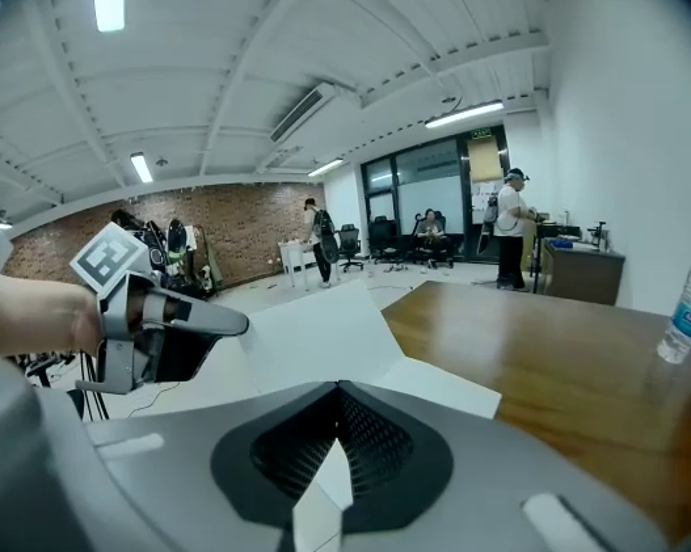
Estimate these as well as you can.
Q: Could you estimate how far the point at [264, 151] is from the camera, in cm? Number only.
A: 365.1
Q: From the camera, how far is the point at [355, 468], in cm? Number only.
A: 7.5
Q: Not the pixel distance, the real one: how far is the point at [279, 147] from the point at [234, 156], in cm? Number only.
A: 114.2
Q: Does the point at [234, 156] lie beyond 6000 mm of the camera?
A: no
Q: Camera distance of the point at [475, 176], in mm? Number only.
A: 3185
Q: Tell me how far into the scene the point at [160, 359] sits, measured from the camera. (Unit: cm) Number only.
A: 14.5
